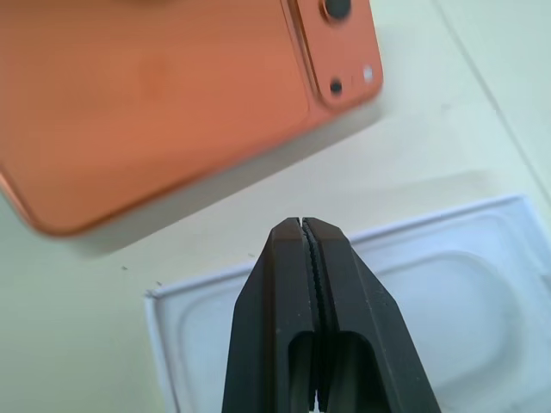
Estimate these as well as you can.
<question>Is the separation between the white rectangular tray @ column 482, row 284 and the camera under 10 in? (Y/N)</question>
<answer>Y</answer>
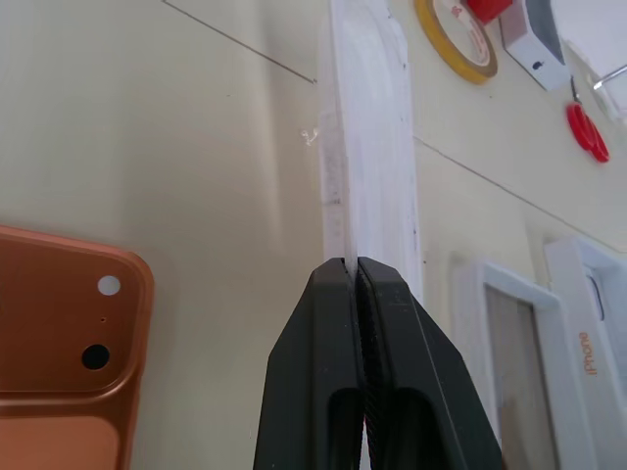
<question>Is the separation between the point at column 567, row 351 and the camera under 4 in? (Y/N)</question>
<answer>N</answer>
